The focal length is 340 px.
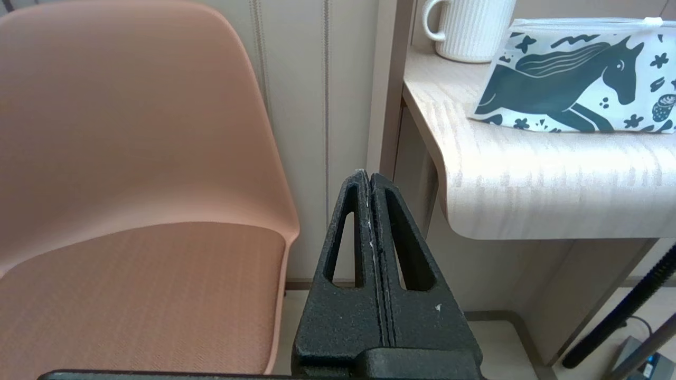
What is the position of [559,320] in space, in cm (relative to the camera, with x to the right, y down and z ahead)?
(50.2, 28.5, 77.0)

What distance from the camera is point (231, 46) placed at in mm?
515

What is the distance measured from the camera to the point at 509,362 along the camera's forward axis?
34.49 inches

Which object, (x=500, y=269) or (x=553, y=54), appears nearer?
(x=553, y=54)

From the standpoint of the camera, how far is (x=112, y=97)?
53.2 centimetres

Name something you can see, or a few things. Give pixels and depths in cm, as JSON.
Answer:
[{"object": "printed bag", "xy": [575, 84], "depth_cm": 29.1}, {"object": "white ribbed mug", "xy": [467, 29], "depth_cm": 45.4}]

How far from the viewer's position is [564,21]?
27.2 centimetres

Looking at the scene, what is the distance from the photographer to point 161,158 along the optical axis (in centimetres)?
61.0

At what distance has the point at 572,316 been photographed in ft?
2.382

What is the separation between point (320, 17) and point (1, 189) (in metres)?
0.589

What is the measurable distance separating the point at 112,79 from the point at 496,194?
558 millimetres

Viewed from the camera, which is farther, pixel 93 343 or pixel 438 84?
pixel 93 343

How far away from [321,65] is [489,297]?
0.738 metres

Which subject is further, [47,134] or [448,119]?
[47,134]

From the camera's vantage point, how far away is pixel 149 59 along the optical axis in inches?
20.04

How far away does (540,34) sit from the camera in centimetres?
26.3

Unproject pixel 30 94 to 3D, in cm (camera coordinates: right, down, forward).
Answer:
(-45.1, -14.8, 49.7)

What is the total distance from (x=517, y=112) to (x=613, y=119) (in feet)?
0.269
